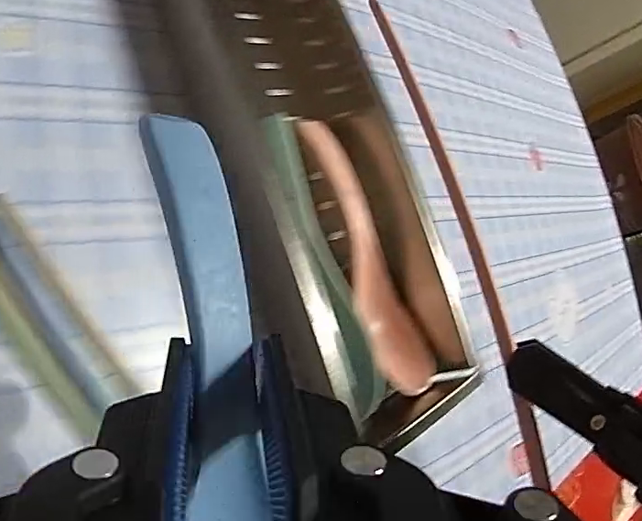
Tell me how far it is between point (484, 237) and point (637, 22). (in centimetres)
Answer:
161.4
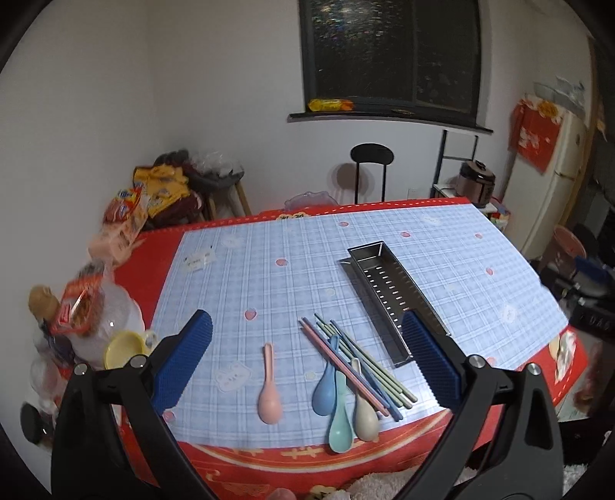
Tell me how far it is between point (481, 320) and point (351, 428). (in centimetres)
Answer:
35.7
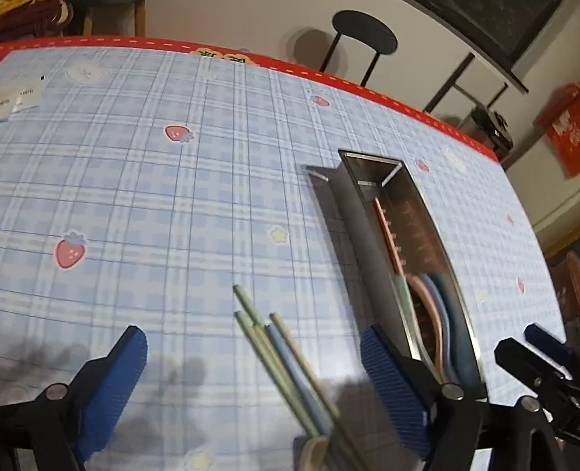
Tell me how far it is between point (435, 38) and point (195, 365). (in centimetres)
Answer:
147.3
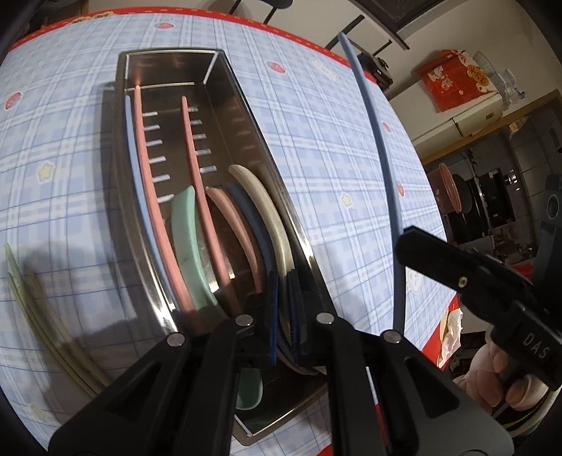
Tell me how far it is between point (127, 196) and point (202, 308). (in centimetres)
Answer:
7.1
